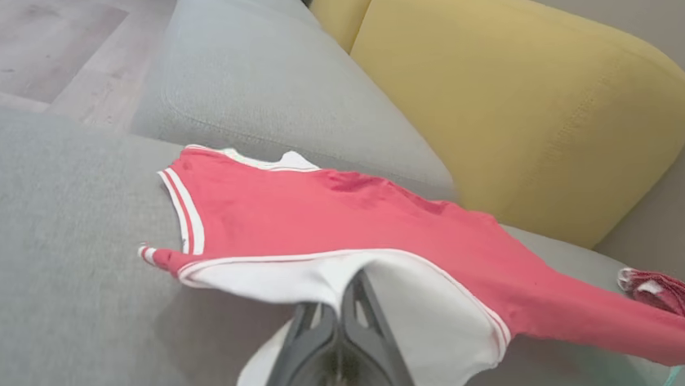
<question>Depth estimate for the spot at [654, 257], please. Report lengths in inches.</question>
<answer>30.0 inches</answer>
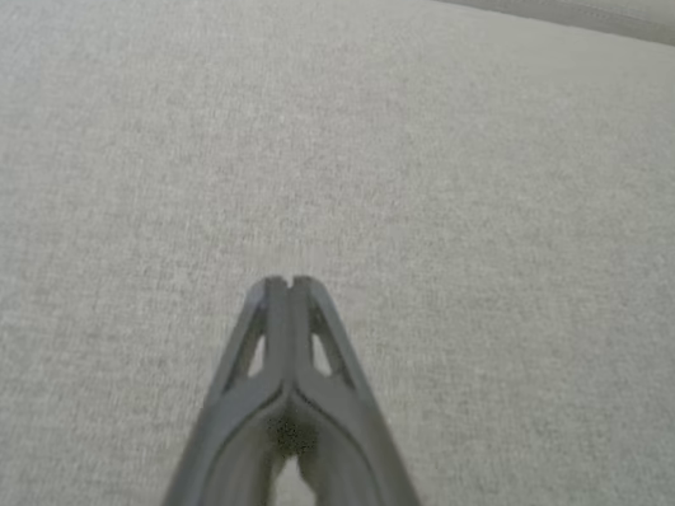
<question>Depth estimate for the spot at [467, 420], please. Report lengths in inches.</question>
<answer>7.3 inches</answer>
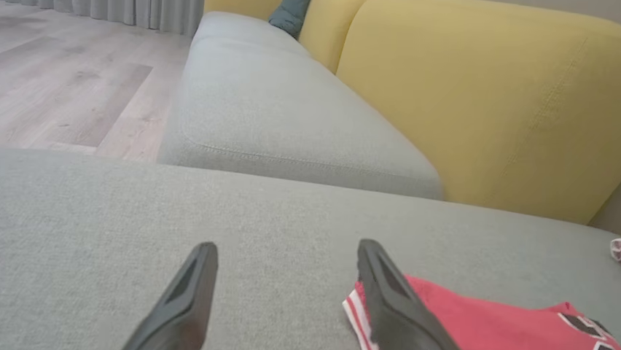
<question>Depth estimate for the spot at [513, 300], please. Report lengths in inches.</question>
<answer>13.1 inches</answer>
